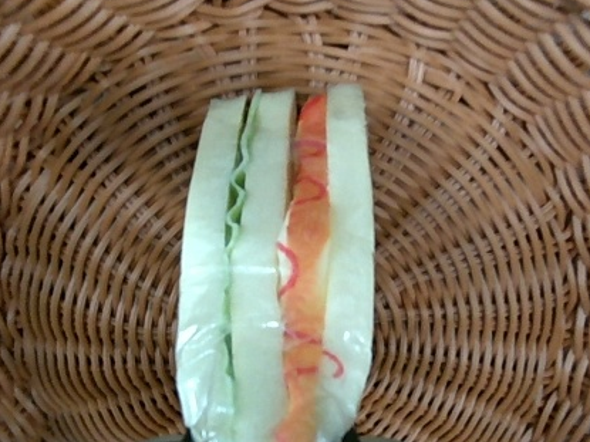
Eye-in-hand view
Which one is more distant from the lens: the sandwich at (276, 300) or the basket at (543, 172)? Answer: the basket
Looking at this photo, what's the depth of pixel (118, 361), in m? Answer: 0.213 metres
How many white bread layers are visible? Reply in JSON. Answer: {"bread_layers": 3}
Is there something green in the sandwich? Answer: Yes, a wavy green layer.
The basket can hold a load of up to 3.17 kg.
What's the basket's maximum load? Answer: The basket's maximum load is 3.17 kg.
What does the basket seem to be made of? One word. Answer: Wicker
